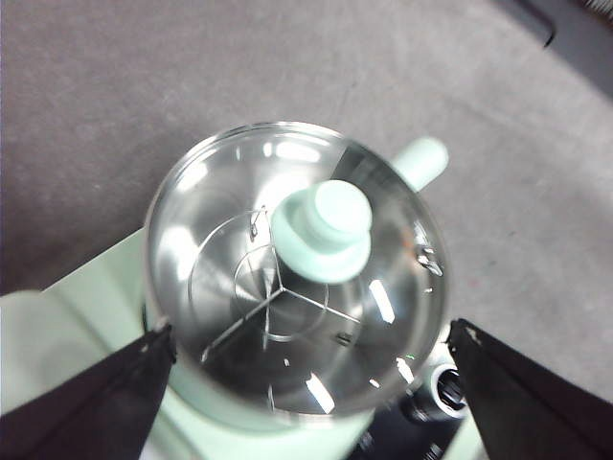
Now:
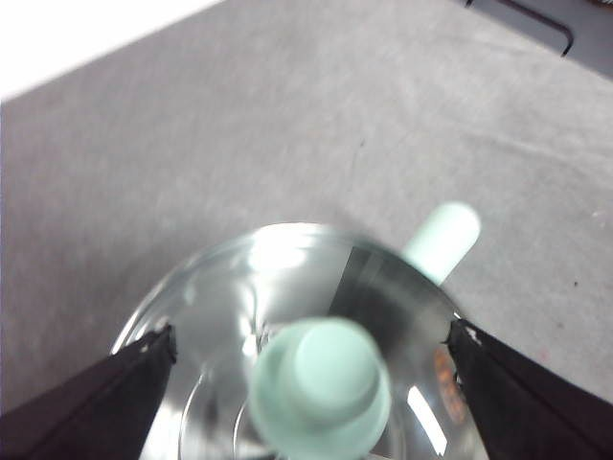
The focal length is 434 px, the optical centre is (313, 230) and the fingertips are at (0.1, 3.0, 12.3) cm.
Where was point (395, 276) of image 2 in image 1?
[380, 180]
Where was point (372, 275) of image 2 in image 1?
[361, 177]
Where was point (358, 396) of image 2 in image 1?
[355, 230]
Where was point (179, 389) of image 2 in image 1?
[199, 230]
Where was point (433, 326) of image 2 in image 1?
[404, 219]
